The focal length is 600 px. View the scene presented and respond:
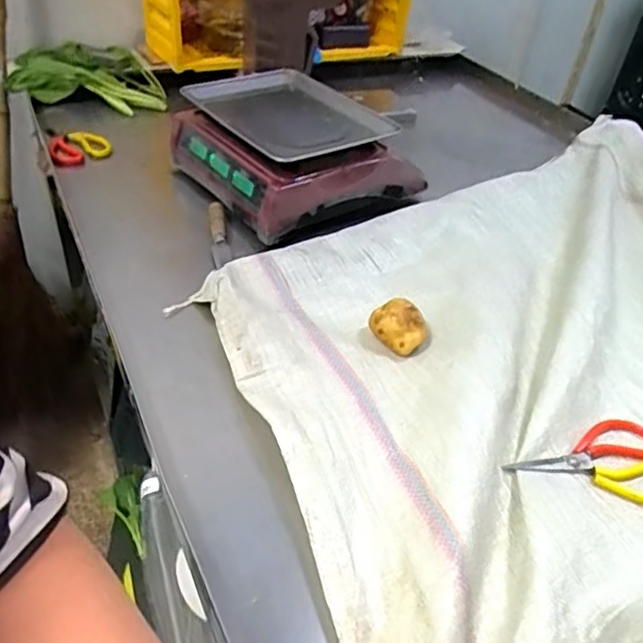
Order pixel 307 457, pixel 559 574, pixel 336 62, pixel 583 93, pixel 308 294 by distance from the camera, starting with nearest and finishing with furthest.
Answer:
pixel 559 574
pixel 307 457
pixel 308 294
pixel 336 62
pixel 583 93

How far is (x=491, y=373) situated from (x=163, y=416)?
372mm

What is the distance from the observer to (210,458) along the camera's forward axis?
0.629 meters

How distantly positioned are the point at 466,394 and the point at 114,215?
0.780m

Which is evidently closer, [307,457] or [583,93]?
[307,457]

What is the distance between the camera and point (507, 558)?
1.824 ft

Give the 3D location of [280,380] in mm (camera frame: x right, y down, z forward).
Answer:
(-47, 67, 681)

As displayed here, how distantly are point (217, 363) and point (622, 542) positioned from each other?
18.31 inches

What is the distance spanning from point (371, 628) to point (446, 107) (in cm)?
138.5

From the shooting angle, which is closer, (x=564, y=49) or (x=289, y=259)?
(x=289, y=259)

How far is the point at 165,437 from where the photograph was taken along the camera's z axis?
64.8 centimetres

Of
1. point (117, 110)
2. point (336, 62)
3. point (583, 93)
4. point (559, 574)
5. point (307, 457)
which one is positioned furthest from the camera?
point (583, 93)

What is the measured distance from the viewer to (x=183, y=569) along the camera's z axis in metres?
0.884

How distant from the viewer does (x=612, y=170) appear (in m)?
1.158

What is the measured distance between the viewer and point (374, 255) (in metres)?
0.888

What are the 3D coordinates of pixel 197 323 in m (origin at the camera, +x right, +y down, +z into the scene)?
(-0.160, 0.002, 0.778)

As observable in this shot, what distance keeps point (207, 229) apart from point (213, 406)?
36.5cm

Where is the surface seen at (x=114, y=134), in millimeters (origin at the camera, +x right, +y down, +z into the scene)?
(-446, -401, 1292)

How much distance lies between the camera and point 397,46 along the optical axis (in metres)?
1.558

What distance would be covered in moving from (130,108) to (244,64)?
255mm

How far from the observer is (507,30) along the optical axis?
1.963 m

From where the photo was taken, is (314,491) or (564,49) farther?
(564,49)

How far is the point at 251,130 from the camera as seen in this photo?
2.981ft
